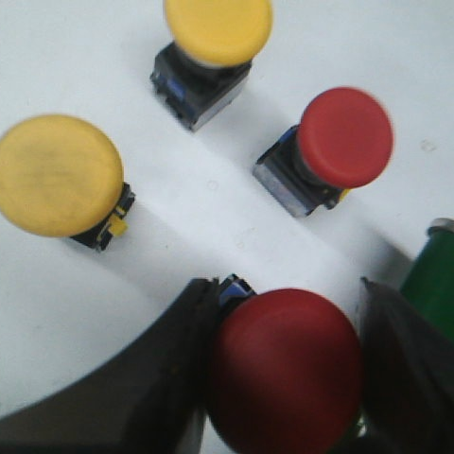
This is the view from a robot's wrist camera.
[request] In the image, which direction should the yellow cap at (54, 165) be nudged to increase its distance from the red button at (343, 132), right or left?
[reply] Left.
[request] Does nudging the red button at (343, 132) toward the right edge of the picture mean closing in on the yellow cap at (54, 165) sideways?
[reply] No.
